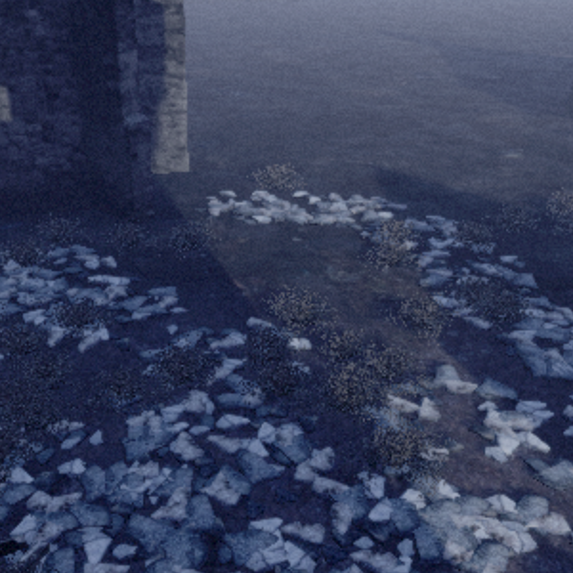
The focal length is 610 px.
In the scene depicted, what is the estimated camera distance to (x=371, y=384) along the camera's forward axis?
30.2 ft

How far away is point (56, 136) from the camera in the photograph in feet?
49.6

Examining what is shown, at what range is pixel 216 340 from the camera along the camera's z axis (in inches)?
413

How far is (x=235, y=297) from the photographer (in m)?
12.2

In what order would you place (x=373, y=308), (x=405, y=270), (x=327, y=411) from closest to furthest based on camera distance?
(x=327, y=411) < (x=373, y=308) < (x=405, y=270)

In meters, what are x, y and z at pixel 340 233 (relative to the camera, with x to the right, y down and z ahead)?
(1.21, -1.10, 15.31)

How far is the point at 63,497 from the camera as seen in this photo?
22.8ft

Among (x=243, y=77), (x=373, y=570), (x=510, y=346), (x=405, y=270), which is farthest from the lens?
(x=243, y=77)

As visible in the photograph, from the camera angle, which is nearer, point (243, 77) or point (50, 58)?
point (50, 58)

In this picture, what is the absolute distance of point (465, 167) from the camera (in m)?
20.6

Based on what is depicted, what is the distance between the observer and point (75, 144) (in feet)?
50.4

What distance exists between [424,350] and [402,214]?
6.52 metres

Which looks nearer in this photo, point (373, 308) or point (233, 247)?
point (373, 308)

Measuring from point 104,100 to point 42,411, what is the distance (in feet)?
28.1

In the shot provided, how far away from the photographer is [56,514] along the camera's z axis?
263 inches

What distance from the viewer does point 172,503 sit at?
276 inches

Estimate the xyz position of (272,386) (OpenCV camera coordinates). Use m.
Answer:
(-0.23, 1.52, 9.02)

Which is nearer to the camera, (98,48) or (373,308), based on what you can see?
(373,308)

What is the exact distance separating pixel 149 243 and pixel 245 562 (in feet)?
29.5

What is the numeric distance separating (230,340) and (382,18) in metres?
54.0

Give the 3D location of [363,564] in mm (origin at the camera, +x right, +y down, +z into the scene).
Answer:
(870, 3102, 6472)

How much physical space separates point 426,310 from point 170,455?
580 cm

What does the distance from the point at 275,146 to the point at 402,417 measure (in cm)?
1521
